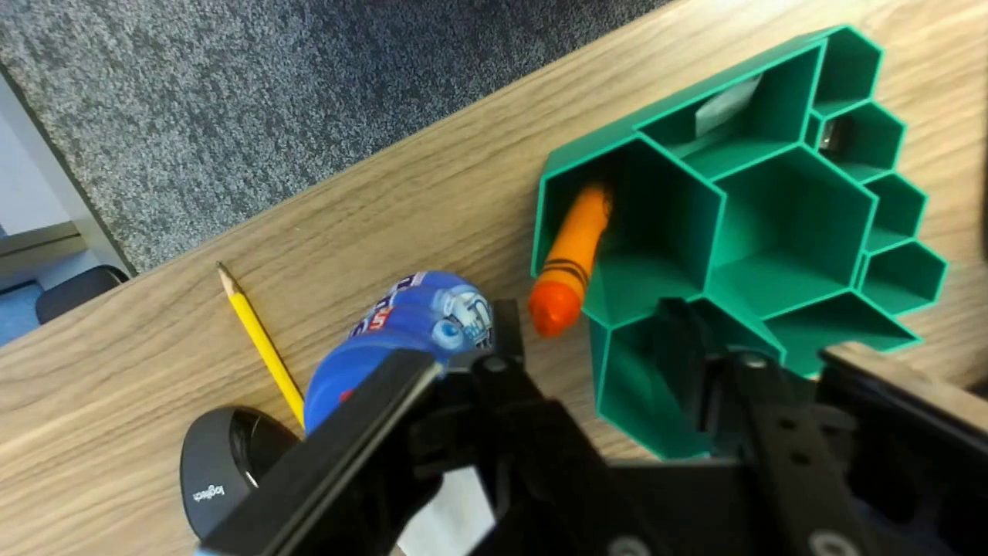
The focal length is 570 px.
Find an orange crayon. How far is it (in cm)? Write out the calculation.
Pixel: (573, 255)
Edges: (548, 253), (592, 267)
Span in the image = √((592 − 548)² + (267 − 253)²) = 46 px
Real span ≈ 1.4 cm
Distance from the camera = focal length × real span ÷ span in the image = 570 × 1.4 ÷ 46 = 17.3 cm
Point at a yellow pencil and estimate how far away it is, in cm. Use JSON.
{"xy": [262, 340], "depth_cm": 29.4}
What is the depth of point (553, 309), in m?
0.156
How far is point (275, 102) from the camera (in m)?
1.034
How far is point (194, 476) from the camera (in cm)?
29.9
